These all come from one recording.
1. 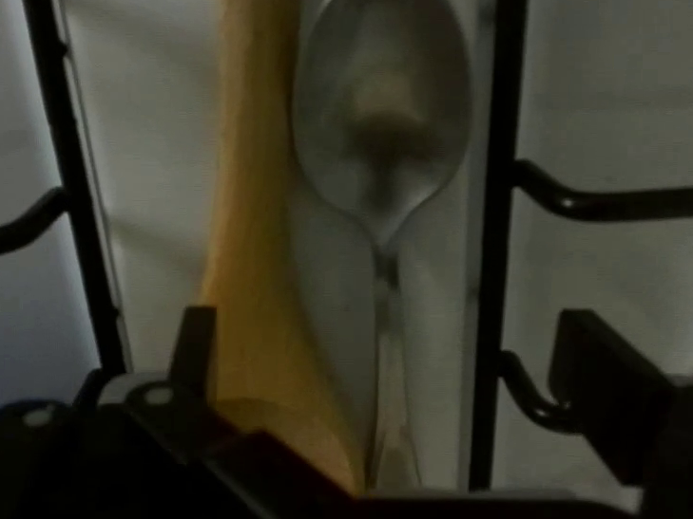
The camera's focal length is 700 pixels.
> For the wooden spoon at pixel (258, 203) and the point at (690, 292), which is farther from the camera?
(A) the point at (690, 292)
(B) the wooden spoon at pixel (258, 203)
A
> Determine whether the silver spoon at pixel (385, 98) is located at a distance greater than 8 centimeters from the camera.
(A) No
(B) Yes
B
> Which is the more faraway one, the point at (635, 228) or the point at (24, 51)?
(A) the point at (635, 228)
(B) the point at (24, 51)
A
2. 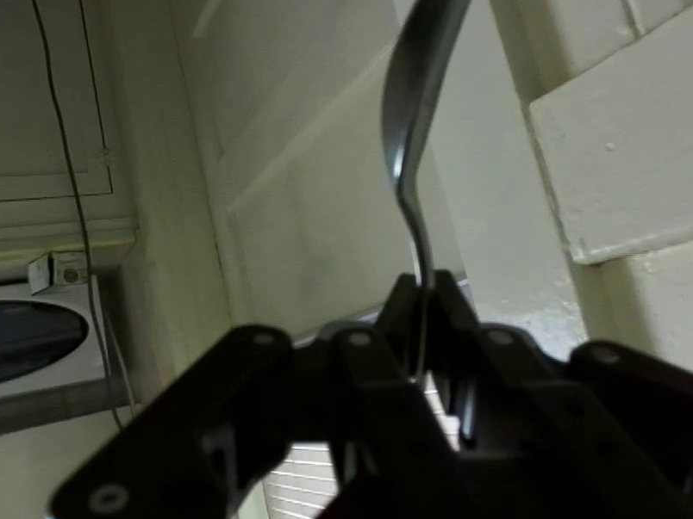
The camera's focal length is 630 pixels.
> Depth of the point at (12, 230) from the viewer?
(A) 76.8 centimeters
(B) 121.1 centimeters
B
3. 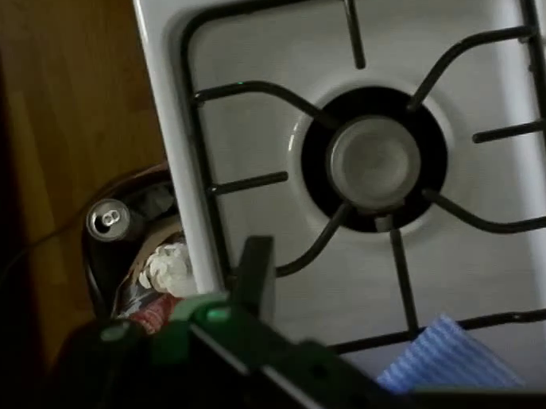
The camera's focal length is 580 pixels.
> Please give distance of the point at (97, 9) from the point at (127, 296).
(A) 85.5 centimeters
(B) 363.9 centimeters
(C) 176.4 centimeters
A
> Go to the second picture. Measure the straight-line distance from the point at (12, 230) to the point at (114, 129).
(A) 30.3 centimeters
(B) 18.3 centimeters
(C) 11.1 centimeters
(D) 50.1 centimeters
A
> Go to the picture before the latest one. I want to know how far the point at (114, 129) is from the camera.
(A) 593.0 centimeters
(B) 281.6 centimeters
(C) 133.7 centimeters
C
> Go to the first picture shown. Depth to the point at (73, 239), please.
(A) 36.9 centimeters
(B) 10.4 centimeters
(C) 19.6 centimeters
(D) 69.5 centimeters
C
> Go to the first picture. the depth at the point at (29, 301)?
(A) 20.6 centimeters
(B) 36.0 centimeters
A
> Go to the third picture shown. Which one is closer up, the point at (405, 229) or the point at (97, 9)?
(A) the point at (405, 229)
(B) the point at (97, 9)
A
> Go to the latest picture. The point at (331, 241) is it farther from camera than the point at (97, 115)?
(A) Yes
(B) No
B
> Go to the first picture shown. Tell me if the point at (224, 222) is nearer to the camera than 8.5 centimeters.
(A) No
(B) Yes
A
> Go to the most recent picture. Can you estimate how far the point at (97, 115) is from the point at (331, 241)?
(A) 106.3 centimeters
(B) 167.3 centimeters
A
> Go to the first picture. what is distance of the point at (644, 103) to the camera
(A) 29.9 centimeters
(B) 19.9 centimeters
B
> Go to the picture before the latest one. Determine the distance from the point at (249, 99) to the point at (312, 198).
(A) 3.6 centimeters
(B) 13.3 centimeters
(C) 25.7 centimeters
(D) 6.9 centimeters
C
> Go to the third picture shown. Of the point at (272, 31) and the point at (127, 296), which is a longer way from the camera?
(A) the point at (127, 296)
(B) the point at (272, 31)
A
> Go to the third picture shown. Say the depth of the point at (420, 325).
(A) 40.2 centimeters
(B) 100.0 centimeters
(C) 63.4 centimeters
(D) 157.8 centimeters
A
